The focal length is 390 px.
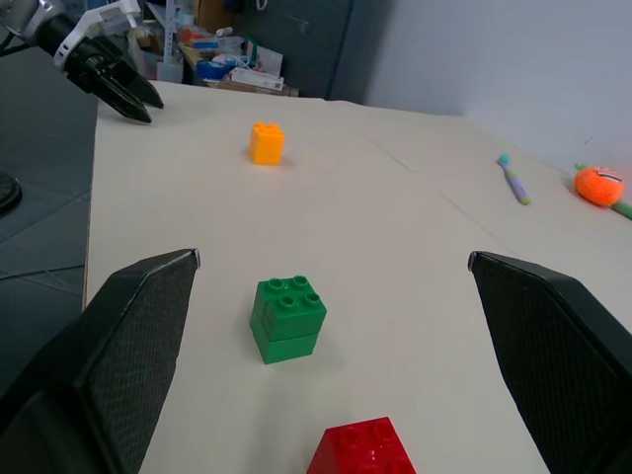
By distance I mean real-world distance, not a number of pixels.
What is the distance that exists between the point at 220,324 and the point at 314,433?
84 mm

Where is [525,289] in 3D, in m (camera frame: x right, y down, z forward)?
(0.042, 0.011, 0.078)

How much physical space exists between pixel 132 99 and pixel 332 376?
380mm

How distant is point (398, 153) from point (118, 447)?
0.575 metres

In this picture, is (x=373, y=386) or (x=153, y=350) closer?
(x=153, y=350)

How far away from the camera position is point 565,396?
0.065 m

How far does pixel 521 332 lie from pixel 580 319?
15 mm

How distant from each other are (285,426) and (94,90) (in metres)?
0.409

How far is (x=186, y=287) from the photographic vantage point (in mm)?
95

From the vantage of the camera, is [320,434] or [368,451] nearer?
[368,451]

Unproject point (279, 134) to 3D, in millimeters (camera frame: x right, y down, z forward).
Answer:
(-36, -109, 432)

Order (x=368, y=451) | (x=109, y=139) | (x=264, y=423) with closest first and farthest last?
(x=368, y=451) < (x=264, y=423) < (x=109, y=139)

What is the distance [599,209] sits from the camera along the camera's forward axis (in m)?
0.606

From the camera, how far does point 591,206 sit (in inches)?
23.96

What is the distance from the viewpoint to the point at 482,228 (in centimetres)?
44.2

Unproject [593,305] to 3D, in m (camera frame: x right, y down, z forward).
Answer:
(0.048, 0.012, 0.067)

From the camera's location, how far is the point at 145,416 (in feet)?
0.224

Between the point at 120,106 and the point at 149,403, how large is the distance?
0.441 meters

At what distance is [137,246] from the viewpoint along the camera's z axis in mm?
279

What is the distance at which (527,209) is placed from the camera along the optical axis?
529 mm

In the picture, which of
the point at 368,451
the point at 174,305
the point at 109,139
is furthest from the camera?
the point at 109,139

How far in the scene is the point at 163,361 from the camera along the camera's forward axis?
7.7cm

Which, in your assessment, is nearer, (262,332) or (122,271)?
(122,271)
